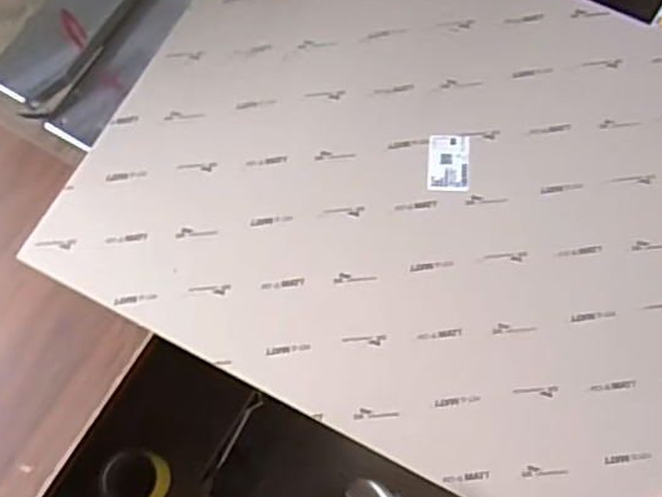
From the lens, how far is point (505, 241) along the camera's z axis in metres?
0.665

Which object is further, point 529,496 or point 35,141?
point 35,141

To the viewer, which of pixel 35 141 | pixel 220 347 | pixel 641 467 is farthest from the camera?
pixel 35 141

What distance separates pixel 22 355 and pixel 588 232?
1.853 ft

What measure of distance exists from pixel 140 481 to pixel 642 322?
0.746 m

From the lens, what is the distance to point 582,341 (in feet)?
2.041

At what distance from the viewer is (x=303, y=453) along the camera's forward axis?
1.441 m

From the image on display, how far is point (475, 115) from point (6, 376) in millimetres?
532

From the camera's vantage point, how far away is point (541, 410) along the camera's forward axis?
60.2 cm

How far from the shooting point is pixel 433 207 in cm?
68.6

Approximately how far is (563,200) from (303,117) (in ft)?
0.907

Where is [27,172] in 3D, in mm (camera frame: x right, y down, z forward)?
(-315, -75, 773)

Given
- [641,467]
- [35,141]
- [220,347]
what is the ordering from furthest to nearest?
[35,141], [220,347], [641,467]

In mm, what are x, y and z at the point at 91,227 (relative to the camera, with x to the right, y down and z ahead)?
(-236, -17, 721)

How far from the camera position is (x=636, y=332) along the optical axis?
62.1 cm

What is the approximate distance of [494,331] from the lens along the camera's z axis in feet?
2.078

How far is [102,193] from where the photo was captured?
0.735 metres

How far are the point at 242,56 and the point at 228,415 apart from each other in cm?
54.2

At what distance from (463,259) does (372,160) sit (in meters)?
0.139

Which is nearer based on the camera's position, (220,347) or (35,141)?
(220,347)

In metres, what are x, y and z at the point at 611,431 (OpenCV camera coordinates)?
(0.253, 0.165, 0.591)

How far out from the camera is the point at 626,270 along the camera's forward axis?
64.0 centimetres

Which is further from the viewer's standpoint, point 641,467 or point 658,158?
point 658,158
